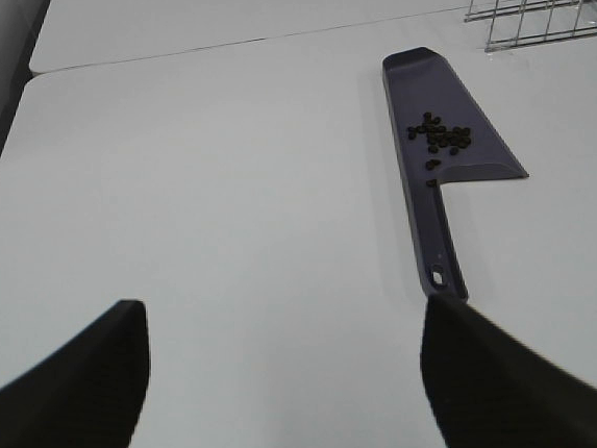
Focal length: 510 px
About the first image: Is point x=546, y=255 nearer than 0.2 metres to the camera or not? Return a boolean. False
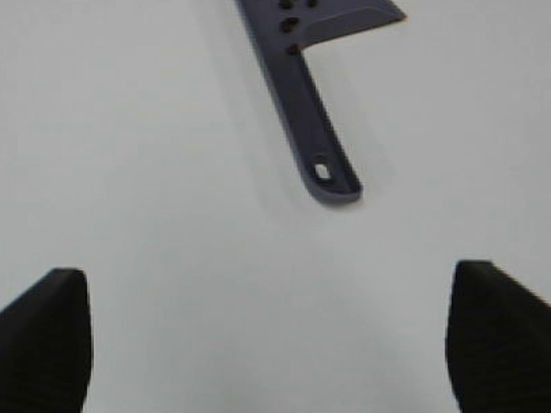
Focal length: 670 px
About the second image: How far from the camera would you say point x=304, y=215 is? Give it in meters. 0.406 metres.
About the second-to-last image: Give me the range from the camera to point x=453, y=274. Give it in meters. 0.409 metres.
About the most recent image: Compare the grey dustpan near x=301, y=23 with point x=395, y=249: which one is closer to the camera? Point x=395, y=249.
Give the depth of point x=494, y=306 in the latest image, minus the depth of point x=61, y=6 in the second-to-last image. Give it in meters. -0.646 metres.
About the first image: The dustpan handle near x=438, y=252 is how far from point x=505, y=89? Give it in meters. 0.256 metres.
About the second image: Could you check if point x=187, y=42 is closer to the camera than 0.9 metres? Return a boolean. True
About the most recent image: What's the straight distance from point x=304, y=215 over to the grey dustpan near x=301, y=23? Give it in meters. 0.158 metres.
